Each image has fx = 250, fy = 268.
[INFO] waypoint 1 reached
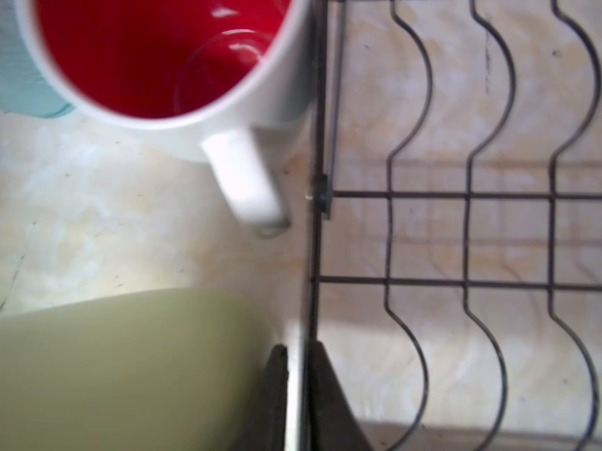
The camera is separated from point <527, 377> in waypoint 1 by five inches.
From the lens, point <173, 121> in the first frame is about three inches away.
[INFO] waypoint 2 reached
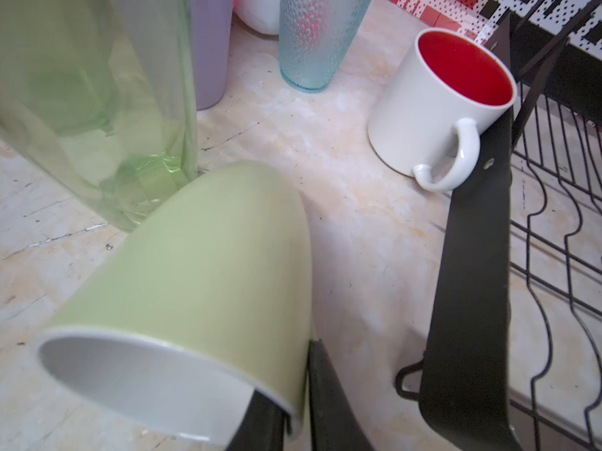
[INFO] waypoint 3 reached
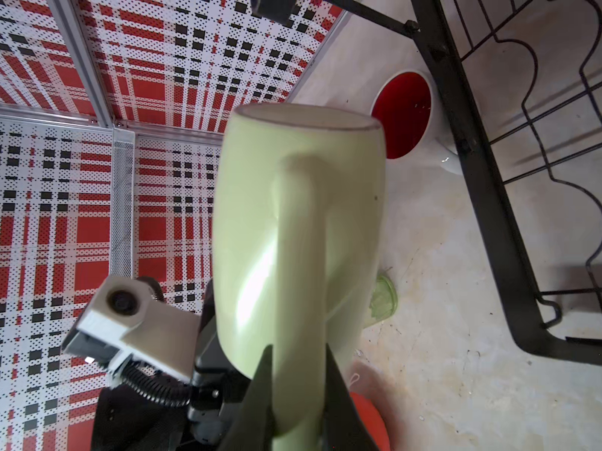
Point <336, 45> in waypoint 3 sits nineteen inches from the camera.
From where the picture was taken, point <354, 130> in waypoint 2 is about ten inches away.
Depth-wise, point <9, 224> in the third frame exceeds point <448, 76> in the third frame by fifteen inches.
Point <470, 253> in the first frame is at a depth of five inches.
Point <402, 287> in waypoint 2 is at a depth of eight inches.
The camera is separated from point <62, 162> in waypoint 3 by twenty-six inches.
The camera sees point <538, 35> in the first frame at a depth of five inches.
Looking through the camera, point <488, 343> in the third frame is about ten inches away.
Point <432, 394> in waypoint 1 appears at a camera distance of five inches.
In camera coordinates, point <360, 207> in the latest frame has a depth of four inches.
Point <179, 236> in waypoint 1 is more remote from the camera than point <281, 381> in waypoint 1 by three inches.
